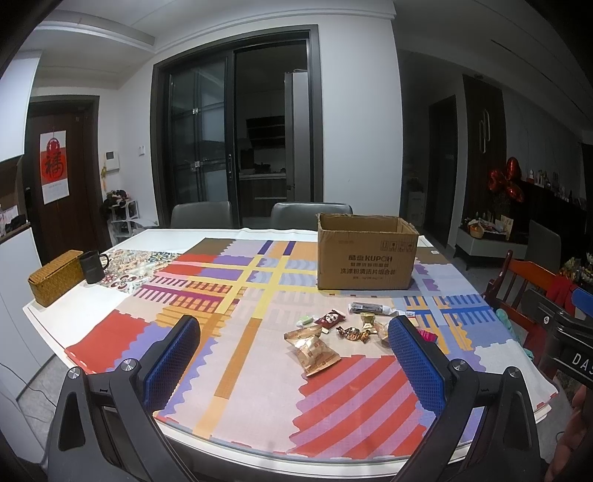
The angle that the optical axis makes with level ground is 21°.
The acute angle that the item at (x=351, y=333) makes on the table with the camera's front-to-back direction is 78°.
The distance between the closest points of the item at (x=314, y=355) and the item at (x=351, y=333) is 3.8 cm.
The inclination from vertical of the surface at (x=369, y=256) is 2°.
